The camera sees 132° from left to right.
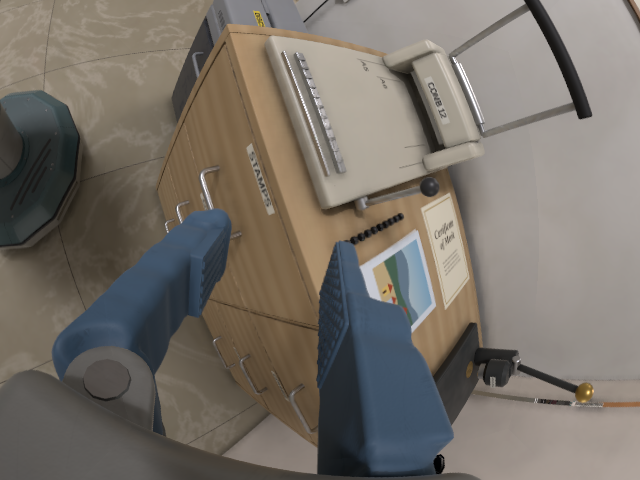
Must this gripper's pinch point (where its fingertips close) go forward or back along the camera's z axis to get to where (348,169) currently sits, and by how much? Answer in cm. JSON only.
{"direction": "forward", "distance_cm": 19.1}

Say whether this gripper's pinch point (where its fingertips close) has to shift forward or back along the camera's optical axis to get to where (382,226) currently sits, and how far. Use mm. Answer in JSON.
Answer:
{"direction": "forward", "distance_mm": 241}

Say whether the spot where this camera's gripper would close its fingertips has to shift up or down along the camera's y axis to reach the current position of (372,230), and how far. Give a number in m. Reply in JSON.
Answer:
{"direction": "up", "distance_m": 0.027}

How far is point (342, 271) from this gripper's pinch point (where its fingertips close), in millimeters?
37

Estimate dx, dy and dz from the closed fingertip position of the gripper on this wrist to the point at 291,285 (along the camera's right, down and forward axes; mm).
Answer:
(-40, 45, 212)

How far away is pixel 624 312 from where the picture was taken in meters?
0.335

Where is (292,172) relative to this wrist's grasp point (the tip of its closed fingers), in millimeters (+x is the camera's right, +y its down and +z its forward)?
(-35, -92, 171)

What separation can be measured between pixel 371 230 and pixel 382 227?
0.69 inches

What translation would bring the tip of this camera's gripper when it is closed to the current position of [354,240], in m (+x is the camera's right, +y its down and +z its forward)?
(0.040, -0.013, 0.207)

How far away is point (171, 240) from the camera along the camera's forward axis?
92 millimetres

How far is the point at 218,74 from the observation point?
32.4cm

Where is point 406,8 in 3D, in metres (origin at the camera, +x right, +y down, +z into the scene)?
(0.212, -0.568, 0.495)

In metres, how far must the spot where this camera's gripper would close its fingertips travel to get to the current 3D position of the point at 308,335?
0.256

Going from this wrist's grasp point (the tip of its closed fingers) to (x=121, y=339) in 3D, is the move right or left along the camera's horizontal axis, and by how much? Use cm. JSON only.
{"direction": "left", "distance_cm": 4.7}

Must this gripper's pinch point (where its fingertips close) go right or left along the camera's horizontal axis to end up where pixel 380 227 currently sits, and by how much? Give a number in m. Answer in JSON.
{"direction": "right", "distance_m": 0.082}

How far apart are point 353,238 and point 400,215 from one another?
0.375 feet

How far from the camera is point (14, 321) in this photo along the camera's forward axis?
1.643 ft

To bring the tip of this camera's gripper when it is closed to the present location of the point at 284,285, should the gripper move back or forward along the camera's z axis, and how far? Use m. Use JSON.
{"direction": "forward", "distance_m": 0.226}

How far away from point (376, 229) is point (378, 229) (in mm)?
14

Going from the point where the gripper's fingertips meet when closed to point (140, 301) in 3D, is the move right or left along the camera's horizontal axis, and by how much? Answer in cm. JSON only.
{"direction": "left", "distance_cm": 4.8}
